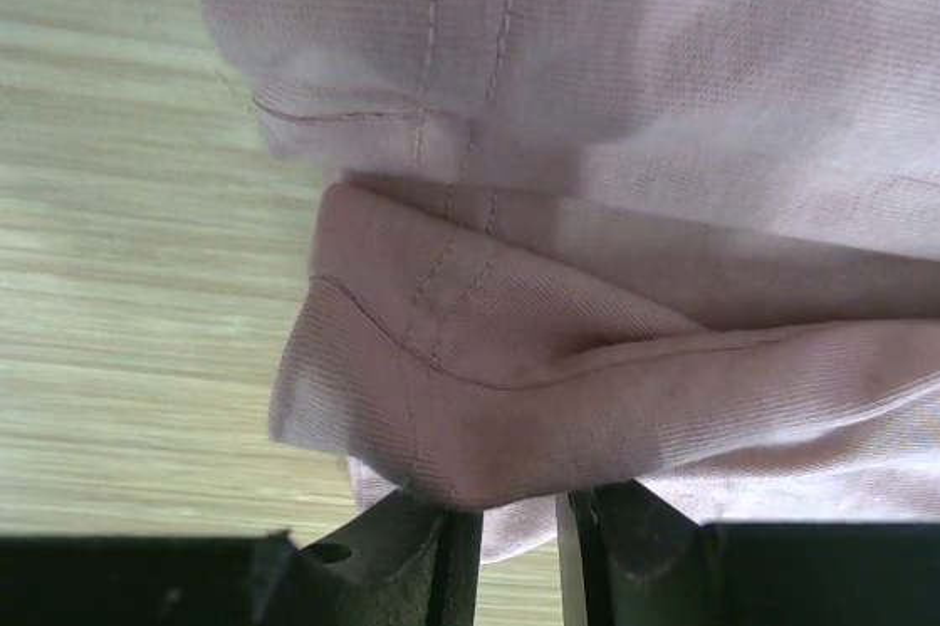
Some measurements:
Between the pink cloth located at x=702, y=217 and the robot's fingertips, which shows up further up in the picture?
the pink cloth located at x=702, y=217
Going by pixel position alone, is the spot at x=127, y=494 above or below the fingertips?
below
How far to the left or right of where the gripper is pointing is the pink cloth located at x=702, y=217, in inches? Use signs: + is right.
1.1
